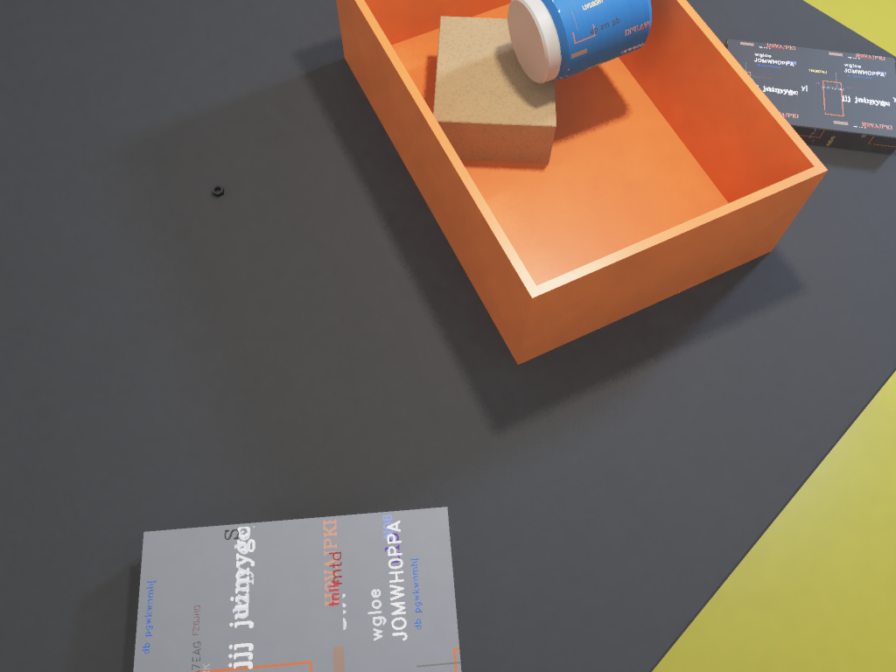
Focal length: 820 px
Q1. delta depth pixel x=892, y=47 vs the jar seen at x=575, y=34 in millimeters? Leave out the unit.
A1. 1410

Q2. delta depth pixel x=501, y=6 vs pixel x=376, y=360 in millimeters? Leave out the unit.
A2. 174

Q3. delta depth pixel x=656, y=76 vs pixel x=738, y=86 in millimeters? Leave out the unit.
A3. 106

